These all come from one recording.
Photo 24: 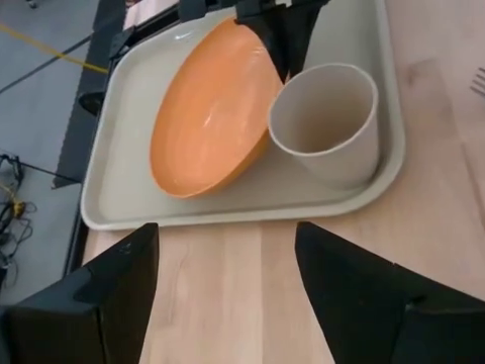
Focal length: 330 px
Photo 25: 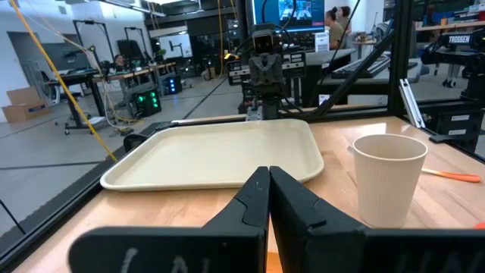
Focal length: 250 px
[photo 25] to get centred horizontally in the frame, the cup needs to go left.
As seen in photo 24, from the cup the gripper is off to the left.
